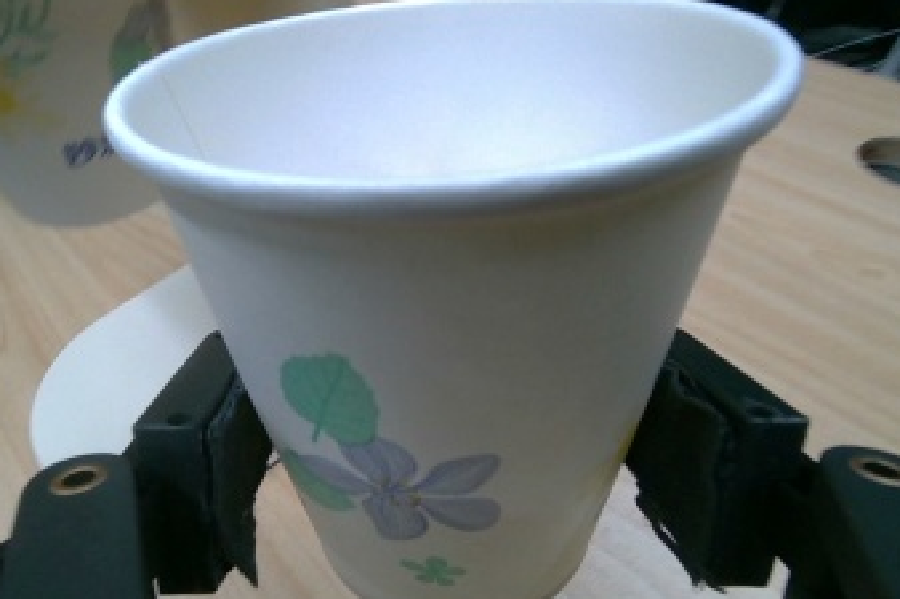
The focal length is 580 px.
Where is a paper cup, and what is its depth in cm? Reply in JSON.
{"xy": [477, 355], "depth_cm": 5.2}
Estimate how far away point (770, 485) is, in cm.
7.0
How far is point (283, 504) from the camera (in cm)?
19.3
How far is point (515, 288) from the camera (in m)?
0.047
